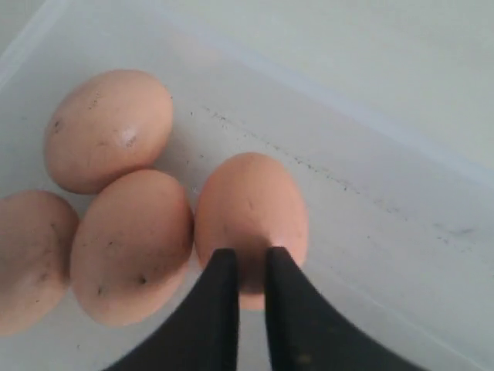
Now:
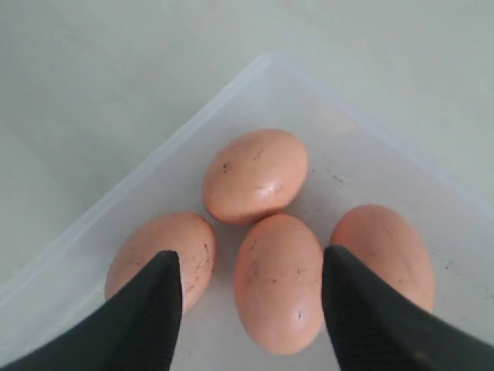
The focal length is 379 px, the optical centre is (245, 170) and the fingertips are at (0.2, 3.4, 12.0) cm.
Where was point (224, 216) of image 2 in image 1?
[72, 184]
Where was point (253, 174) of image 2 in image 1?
[93, 128]
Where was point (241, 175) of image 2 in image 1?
[78, 133]
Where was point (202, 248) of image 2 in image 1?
[48, 229]
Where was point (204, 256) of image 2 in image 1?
[53, 238]
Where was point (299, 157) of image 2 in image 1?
[154, 99]
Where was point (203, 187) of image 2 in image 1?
[44, 154]
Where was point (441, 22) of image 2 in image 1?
out of view
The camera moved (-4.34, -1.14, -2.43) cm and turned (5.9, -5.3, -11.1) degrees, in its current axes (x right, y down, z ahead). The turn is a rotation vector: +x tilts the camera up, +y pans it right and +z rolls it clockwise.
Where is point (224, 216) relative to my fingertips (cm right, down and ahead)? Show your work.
Same point in image 1: (72, 184)
Lens distortion: small
Without the rotation = (72, 184) rotated by (-5.9, 5.3, 11.1) degrees = (109, 193)
Shift in x = 109 - 224 = -115 px
Pixels from centre = 109 - 245 = -136 px
Depth = (focal length · move right - pixels from centre · move ahead) / shift = (379 · (-4.34) - (-136) · (-2.43)) / (-115) = (-1644.86 - 330.48) / (-115) = -1975.34 / (-115) = 17.2 cm
Right of the camera = (x - centre x) · depth / focal length = (224 - 245) · 17.2 / 379 = -1.0 cm
Down from the camera = (y - centre y) · depth / focal length = (216 - 170) · 17.2 / 379 = 2.1 cm
Offset = (right, down, depth) - fingertips = (-1.0, 2.1, 17.2) - (0.2, 3.4, 12.0) = (-1.2, -1.3, 5.2) cm
Between the fingers? no
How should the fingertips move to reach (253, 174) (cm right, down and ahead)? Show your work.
Same point in image 1: (93, 128)
Lens distortion: small
Without the rotation = (93, 128) rotated by (-5.9, 5.3, 11.1) degrees = (140, 144)
Shift in x = 140 - 253 = -113 px
Pixels from centre = 140 - 245 = -105 px
Depth = (focal length · move right - pixels from centre · move ahead) / shift = (379 · (-4.34) - (-105) · (-2.43)) / (-113) = (-1644.86 - 255.15) / (-113) = -1900.01 / (-113) = 16.8 cm
Right of the camera = (x - centre x) · depth / focal length = (253 - 245) · 16.8 / 379 = 0.4 cm
Down from the camera = (y - centre y) · depth / focal length = (174 - 170) · 16.8 / 379 = 0.2 cm
Offset = (right, down, depth) - fingertips = (0.4, 0.2, 16.8) - (0.2, 3.4, 12.0) = (0.2, -3.2, 4.8) cm
Between the fingers? no
